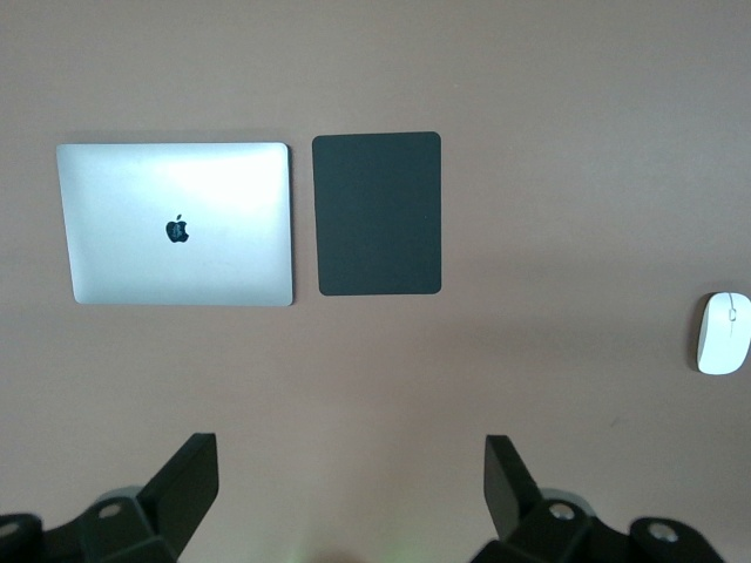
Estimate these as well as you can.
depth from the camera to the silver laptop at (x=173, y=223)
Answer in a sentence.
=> In camera coordinates, the silver laptop at (x=173, y=223) has a depth of 59.9 cm.
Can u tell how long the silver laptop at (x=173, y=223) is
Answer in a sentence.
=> Taking its longest dimension, the silver laptop at (x=173, y=223) measures about 30.7 cm.
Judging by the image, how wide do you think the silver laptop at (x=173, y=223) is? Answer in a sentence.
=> Side to side, the width of the silver laptop at (x=173, y=223) is about 21.1 cm.
